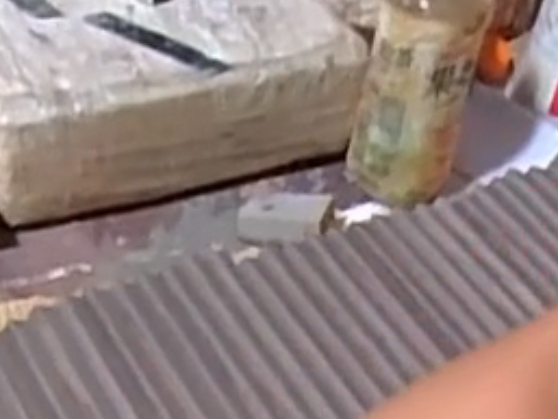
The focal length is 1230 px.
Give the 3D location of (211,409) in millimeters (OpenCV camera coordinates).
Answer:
(-33, 99, 601)

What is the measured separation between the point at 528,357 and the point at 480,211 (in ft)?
1.047

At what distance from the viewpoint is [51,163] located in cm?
80.4

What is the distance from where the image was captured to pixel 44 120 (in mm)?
777

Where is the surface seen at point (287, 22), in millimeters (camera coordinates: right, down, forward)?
(6, -128, 865)

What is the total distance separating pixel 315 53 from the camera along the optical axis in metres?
0.843

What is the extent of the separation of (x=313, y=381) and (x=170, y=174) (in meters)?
0.272

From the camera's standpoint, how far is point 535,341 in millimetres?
428

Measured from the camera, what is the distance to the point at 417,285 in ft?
2.243

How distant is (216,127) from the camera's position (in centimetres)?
84.1

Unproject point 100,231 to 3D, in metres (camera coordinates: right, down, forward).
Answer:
(-0.121, 0.015, 0.845)

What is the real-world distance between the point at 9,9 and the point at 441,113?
29.8 centimetres

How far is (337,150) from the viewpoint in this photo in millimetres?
912

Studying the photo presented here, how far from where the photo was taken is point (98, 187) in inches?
32.94

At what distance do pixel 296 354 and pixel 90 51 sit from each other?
0.285 m

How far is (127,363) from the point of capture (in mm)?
620

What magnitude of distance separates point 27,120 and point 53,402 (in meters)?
0.234

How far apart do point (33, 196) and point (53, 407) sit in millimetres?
253
